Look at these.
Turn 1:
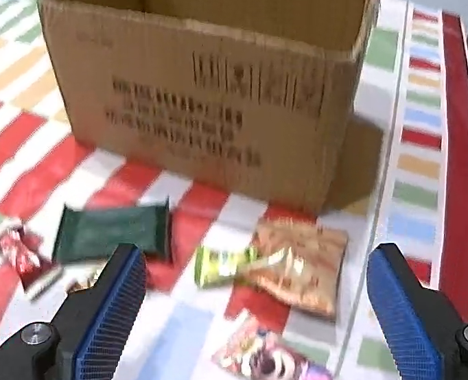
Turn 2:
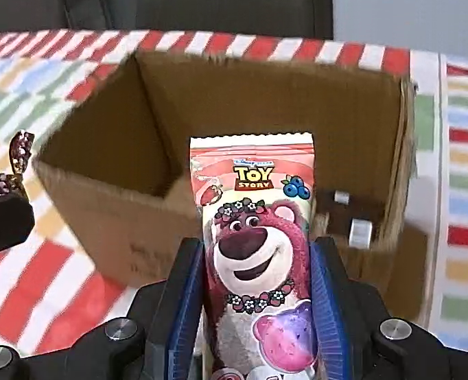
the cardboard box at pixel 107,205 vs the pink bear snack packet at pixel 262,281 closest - the pink bear snack packet
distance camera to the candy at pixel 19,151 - 140 mm
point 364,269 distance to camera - 193 mm
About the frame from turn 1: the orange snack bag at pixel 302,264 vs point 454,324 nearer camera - point 454,324
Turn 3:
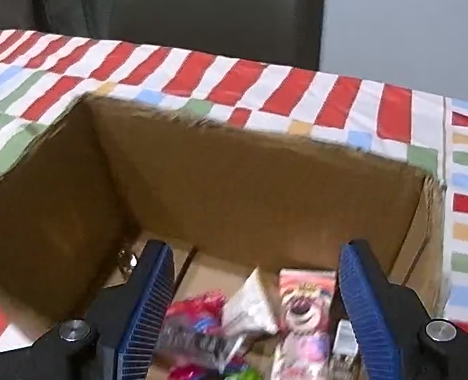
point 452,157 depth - 419 mm
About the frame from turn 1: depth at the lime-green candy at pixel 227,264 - 283 mm
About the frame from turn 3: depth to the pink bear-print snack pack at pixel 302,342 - 260 mm
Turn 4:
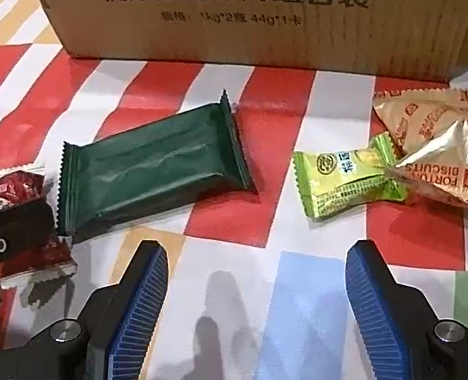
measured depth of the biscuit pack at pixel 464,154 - 131 mm
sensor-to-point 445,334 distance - 76 mm
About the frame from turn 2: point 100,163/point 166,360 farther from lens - point 100,163
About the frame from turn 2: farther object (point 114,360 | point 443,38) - point 443,38
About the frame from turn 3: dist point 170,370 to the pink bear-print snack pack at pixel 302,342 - 91 mm
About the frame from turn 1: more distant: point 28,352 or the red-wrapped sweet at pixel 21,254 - the red-wrapped sweet at pixel 21,254
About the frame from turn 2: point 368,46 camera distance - 581 mm
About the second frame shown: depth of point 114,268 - 328 mm
